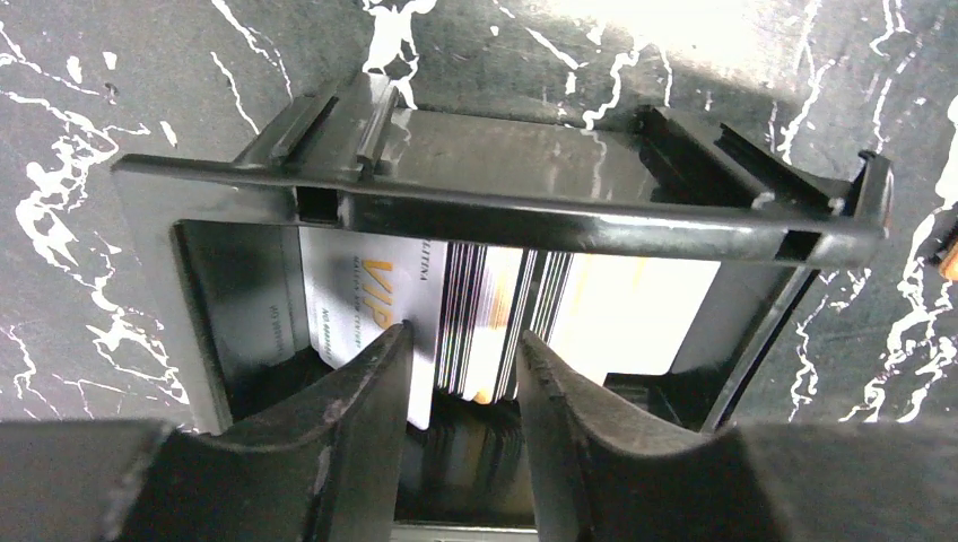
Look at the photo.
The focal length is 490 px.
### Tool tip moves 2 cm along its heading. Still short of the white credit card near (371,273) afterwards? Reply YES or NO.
NO

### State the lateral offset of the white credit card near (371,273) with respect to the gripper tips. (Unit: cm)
left by 2.6 cm

